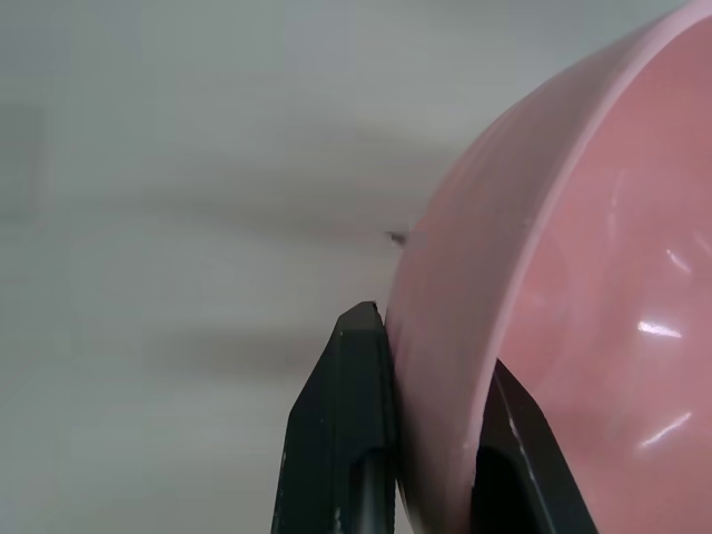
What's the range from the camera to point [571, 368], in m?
0.145 m, roughly.
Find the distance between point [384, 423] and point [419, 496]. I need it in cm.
That's roughly 1.2 cm.
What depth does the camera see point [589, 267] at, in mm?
It's about 141 mm away.
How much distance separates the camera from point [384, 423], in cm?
6.1 cm from the camera.
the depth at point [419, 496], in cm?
That's 6.1 cm.
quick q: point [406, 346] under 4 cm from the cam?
nope
